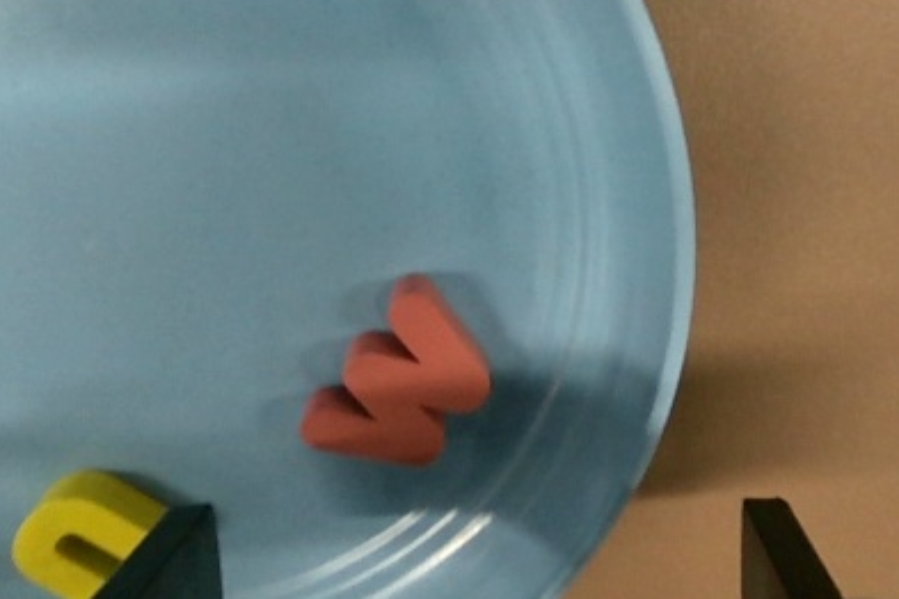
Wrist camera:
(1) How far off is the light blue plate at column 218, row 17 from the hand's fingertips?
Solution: The fingertips are 3.9 inches from the light blue plate at column 218, row 17.
